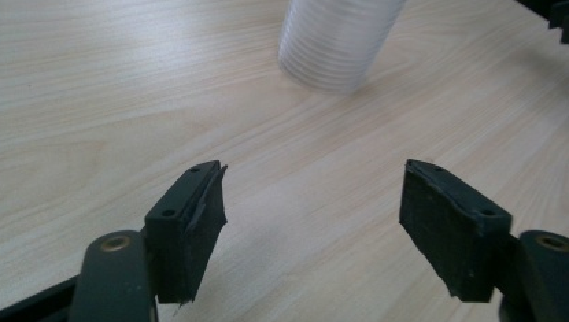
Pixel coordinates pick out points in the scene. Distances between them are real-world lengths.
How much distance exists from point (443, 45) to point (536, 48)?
0.15 metres

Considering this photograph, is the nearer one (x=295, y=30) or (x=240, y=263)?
(x=240, y=263)

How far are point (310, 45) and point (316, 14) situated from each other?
0.02 meters

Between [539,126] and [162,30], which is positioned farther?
[539,126]

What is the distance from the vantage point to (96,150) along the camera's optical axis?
5.90 inches

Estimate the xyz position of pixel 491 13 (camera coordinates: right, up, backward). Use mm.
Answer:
(276, 197, -394)

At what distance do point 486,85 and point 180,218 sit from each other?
12.36 inches

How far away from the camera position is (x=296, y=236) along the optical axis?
14.9 centimetres

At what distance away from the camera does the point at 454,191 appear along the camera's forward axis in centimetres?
7.7

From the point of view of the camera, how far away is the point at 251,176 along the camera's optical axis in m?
0.16

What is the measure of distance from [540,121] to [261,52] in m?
0.26

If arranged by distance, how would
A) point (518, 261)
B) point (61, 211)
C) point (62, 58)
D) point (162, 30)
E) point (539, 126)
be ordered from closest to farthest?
point (518, 261) → point (61, 211) → point (62, 58) → point (162, 30) → point (539, 126)

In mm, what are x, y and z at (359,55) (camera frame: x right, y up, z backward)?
(49, 68, -193)

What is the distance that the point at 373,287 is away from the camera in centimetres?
14.4

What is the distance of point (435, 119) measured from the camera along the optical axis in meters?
0.23

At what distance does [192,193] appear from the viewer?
0.254 feet

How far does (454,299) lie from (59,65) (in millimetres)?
255

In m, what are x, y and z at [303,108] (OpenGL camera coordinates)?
(0.013, 0.035, -0.202)

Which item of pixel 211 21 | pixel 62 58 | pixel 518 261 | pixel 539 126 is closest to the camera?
pixel 518 261

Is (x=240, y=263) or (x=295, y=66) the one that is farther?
(x=295, y=66)

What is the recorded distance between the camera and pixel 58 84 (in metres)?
0.17

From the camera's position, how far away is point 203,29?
0.23m

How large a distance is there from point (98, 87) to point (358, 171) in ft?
0.53
